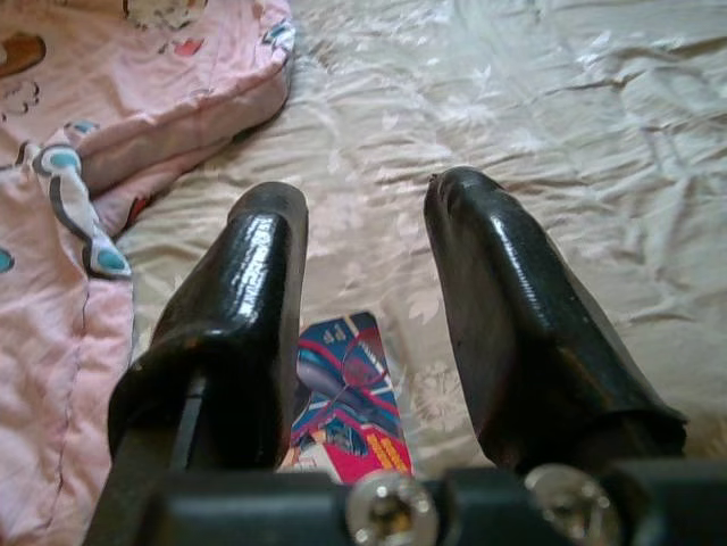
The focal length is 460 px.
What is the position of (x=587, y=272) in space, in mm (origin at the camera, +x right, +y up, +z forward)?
(236, -5, 461)

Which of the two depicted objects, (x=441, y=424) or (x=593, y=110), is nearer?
(x=441, y=424)

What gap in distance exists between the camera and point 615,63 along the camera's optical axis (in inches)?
28.56

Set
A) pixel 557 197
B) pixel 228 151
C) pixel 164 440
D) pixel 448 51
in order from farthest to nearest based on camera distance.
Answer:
pixel 448 51
pixel 228 151
pixel 557 197
pixel 164 440

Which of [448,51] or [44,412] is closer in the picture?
[44,412]

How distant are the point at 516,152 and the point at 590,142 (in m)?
0.102

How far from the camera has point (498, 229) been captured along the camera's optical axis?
0.071 metres

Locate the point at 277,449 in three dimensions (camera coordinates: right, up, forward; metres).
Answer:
(-0.015, -0.033, 0.083)

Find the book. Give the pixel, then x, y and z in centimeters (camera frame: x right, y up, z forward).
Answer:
(347, 394), at (-1.0, -10.7, 38.3)

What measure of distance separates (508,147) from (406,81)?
229 mm

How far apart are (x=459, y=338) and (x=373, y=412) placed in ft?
0.999

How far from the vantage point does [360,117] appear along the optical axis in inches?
26.71

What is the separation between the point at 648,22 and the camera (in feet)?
2.620

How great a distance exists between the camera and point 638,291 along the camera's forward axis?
442 millimetres

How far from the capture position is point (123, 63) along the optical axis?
2.557 ft

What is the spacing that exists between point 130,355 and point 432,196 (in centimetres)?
41.1

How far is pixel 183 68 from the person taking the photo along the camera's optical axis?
0.761 meters

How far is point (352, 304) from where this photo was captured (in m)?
0.456
